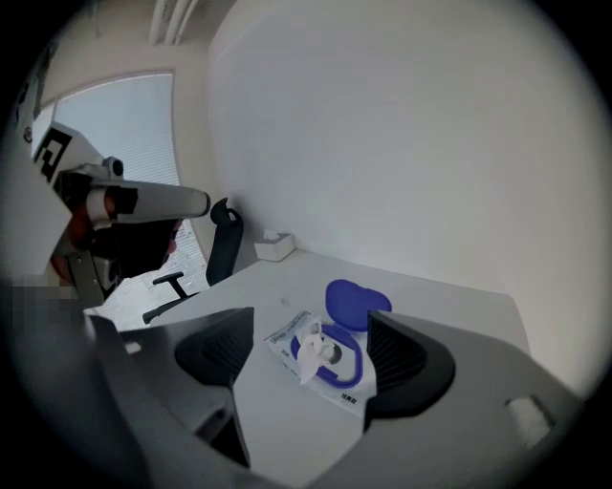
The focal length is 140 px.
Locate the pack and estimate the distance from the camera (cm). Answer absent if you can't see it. (325, 358), 16.0 cm
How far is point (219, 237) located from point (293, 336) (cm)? Close to 86.0 cm.
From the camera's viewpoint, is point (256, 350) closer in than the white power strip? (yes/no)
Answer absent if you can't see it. absent
